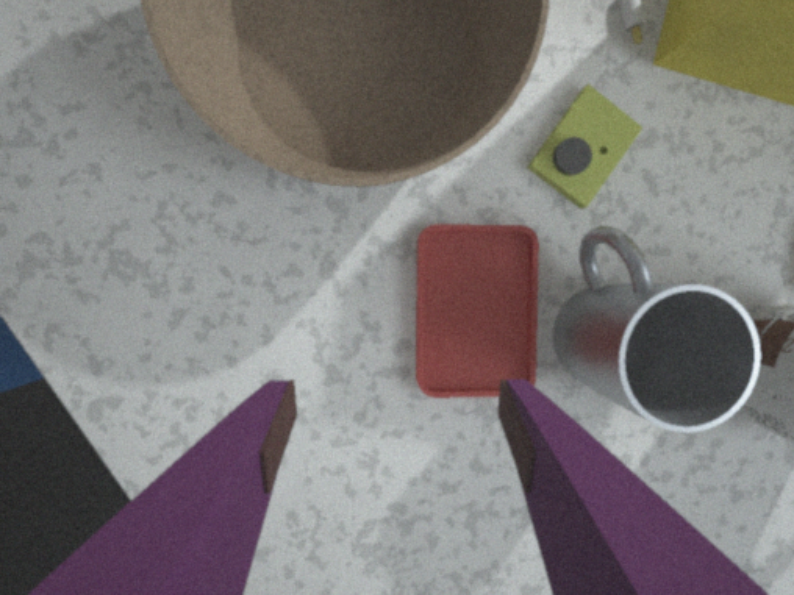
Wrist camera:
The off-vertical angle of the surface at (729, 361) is 0 degrees.
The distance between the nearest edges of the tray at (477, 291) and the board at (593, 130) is 3 cm.
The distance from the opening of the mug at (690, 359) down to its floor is 8 cm.
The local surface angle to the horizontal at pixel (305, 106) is 0 degrees.
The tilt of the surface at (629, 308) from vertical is 1 degree.
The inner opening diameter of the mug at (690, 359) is 7 cm.
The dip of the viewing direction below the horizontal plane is 85 degrees.
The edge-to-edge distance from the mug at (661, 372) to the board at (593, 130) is 3 cm.
